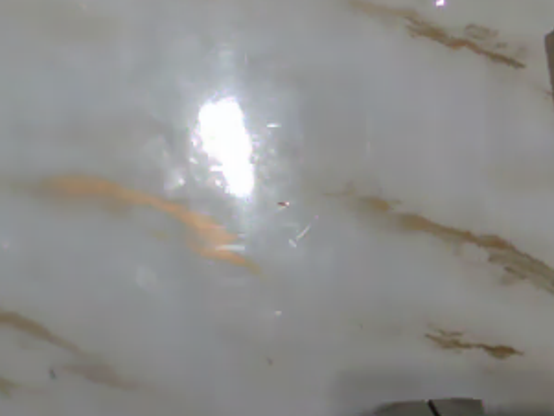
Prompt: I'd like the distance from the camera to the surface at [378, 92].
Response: It's roughly 391 millimetres from the lens.

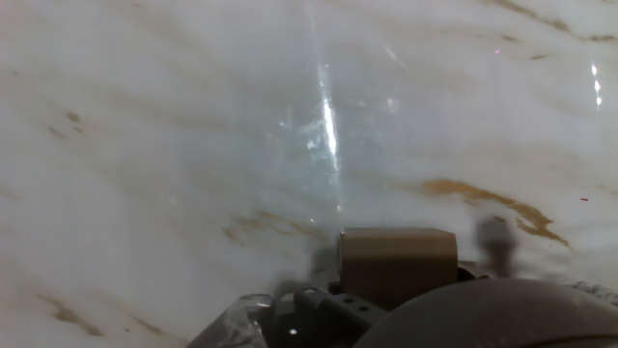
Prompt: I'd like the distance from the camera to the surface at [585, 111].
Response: It's roughly 311 millimetres from the lens.

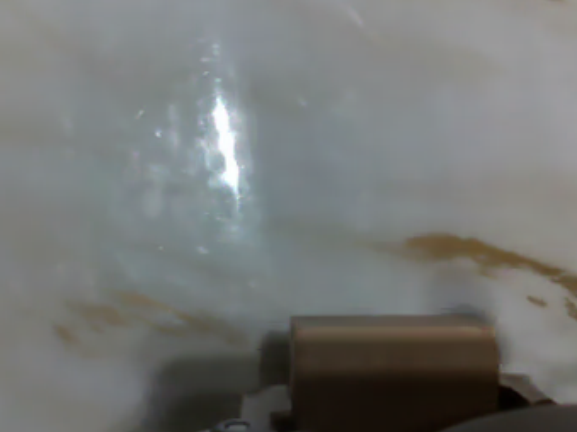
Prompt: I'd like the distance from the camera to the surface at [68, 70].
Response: It's roughly 305 millimetres from the lens.

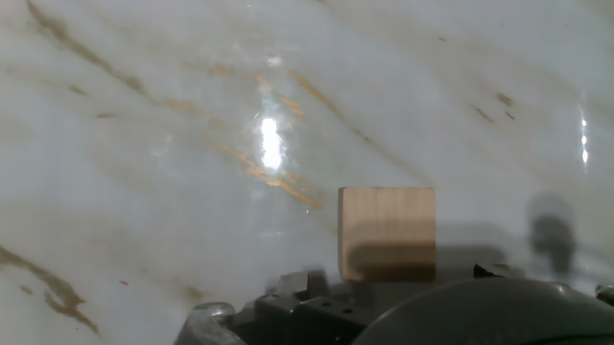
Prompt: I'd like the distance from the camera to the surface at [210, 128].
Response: It's roughly 278 millimetres from the lens.

